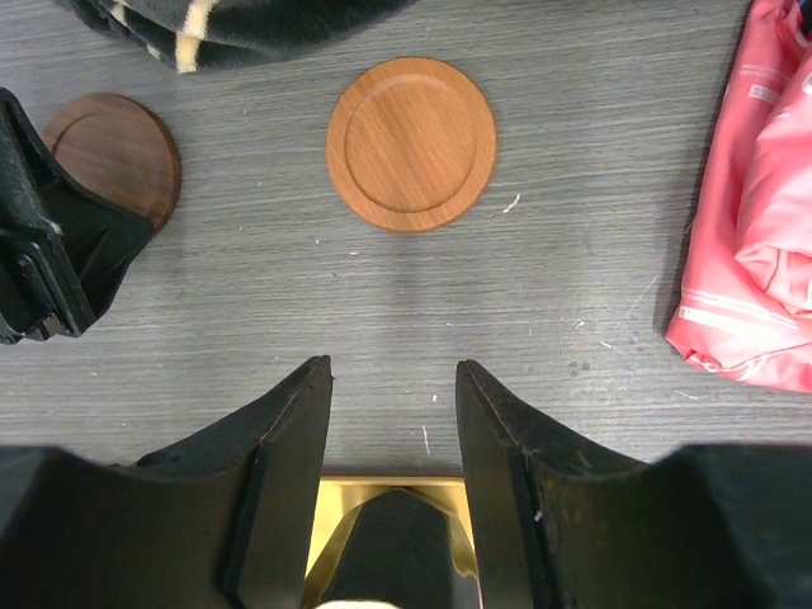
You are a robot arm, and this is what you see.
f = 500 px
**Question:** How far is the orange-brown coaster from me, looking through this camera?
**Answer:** 25.9 cm

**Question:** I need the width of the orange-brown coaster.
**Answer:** 9.0 cm

